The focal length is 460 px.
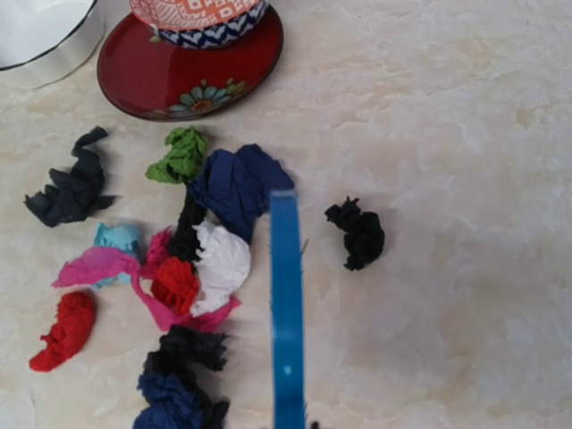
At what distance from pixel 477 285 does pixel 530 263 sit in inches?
1.64

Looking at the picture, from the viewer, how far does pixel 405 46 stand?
366mm

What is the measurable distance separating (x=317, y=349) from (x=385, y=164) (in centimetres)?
13.8

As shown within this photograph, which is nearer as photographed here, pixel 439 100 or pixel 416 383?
pixel 416 383

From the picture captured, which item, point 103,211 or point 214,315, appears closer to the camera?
point 214,315

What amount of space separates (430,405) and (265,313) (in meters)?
0.114

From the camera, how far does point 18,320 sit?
0.955 feet

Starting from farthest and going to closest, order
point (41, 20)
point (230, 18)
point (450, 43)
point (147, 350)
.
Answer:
point (41, 20), point (450, 43), point (230, 18), point (147, 350)

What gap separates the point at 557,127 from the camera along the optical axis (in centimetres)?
32.1

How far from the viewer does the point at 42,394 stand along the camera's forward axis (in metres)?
0.268

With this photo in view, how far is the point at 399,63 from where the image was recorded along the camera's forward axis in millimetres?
358

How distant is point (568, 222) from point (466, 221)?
7.6 cm

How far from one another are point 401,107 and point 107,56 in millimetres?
250

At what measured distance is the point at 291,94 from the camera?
35.2 centimetres

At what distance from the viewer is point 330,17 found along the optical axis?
0.388 meters

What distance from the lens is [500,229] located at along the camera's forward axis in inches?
11.43

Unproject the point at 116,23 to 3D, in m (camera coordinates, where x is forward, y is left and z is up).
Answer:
(0.409, 0.160, 0.186)

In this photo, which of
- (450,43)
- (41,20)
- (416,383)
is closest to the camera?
(416,383)

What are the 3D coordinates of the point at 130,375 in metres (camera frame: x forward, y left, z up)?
(0.270, 0.095, -0.101)

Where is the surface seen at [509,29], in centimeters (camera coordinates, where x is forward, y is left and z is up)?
(36.8, -20.6, 16.7)

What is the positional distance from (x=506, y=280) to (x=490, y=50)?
8.04 inches

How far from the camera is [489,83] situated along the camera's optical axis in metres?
0.343

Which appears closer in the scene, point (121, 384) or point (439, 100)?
point (121, 384)
